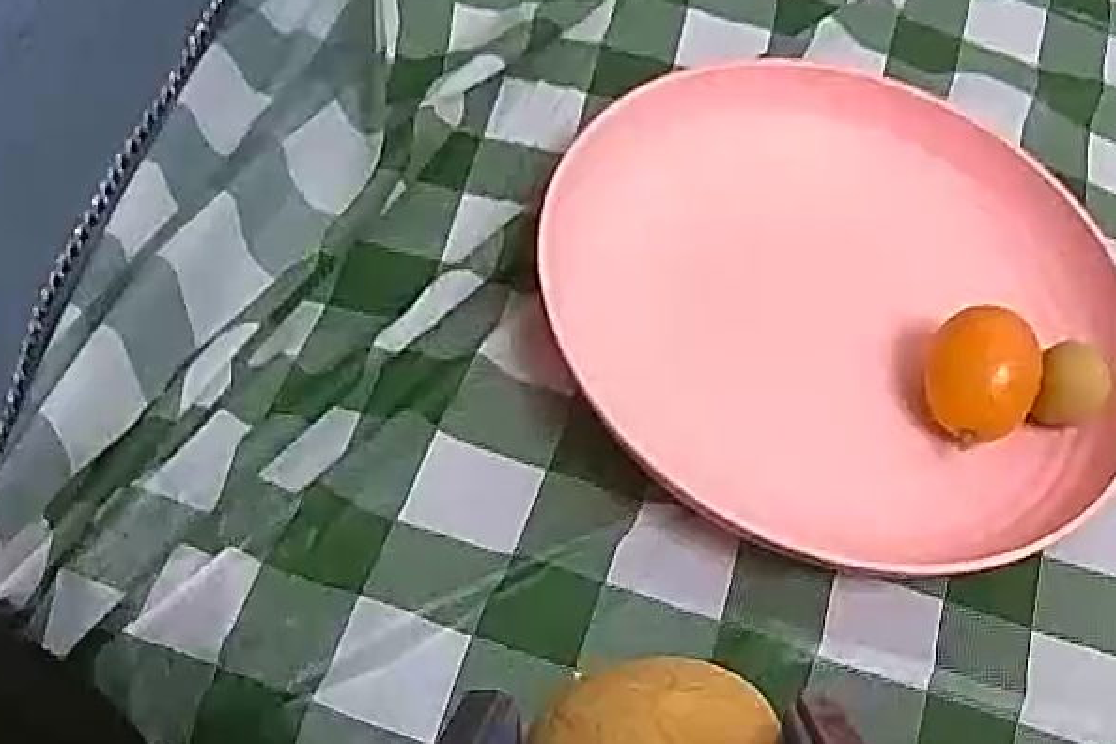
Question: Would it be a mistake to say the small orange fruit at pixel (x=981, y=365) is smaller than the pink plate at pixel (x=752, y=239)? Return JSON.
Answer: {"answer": "no"}

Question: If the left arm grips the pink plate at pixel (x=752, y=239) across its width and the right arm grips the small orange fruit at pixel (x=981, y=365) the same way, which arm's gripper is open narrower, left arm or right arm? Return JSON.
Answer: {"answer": "right arm"}

